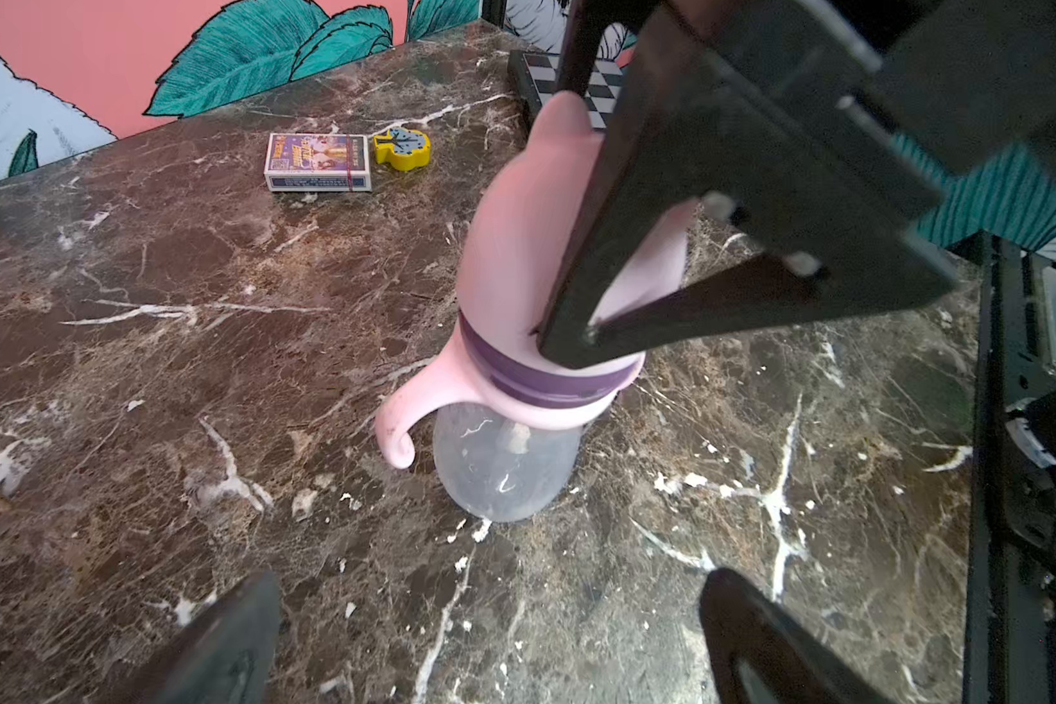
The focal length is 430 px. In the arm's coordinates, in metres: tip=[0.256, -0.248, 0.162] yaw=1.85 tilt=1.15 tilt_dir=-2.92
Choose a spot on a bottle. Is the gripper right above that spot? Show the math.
Bottle: pixel (517, 407)
Spot straight below the gripper: (447, 658)
Offset right in the image ≈ 0.014 m
Offset up in the image ≈ 0.057 m
Image right, in the arm's axes = (cos(yaw), sin(yaw)) = (cos(1.85), sin(1.85)) = (-0.276, 0.961)
Image up, in the arm's axes = (-sin(yaw), cos(yaw)) = (-0.961, -0.276)
Move = offset right × image right + offset up × image up = 0.014 × (-0.276, 0.961) + 0.057 × (-0.961, -0.276) = (-0.059, -0.002) m
New position = tip + move = (0.256, -0.248) + (-0.059, -0.002) = (0.197, -0.250) m
Length of the move = √((-0.059)² + (-0.002)²) = 0.059 m
Lined up (within 0.02 m)? 0.059 ≥ 0.02, so no
